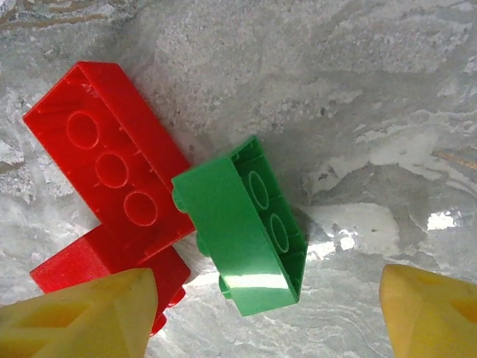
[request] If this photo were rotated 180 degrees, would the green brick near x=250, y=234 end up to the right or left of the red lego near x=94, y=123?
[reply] left
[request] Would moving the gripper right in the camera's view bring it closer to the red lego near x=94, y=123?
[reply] no
